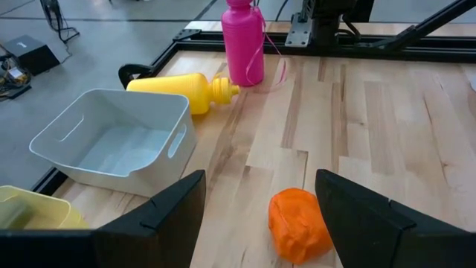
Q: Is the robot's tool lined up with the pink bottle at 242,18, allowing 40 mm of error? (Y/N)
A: N
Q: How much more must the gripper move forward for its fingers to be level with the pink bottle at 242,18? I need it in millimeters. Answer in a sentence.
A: The along-axis distance from the fingertips to the pink bottle at 242,18 works out to 344 mm.
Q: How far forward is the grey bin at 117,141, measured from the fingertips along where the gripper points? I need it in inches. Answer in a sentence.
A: Only counting the approach direction, the grey bin at 117,141 is forward of the fingertip plane by 11.4 in.
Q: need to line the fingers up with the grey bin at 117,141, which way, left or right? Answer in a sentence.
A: To grasp the grey bin at 117,141, the jaws have to slide left.
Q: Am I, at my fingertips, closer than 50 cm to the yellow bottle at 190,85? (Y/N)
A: Y
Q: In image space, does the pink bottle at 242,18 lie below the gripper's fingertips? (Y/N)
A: N.
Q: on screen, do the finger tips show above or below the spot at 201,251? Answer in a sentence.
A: The finger tips appear above the spot at 201,251 in the image.
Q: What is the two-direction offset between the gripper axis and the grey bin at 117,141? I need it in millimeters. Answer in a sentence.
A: The alignment correction needed for the grey bin at 117,141 in the gripper frame is 223 mm to the left and 95 mm down.
